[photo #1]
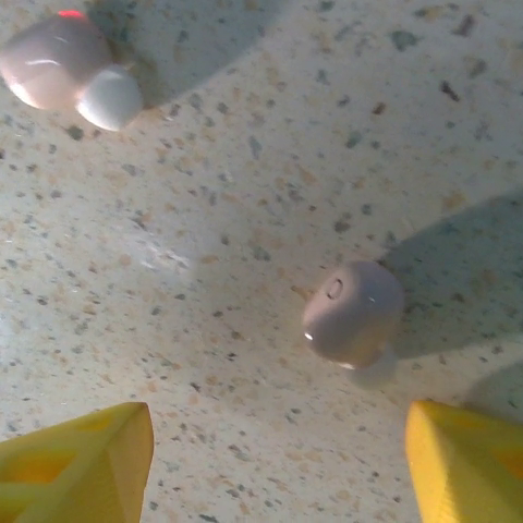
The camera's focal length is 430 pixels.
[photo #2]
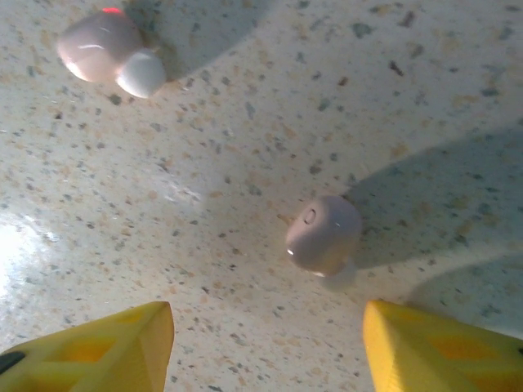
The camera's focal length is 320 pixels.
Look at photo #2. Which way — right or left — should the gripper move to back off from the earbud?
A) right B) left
A)
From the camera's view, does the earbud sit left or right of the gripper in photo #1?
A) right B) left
B)
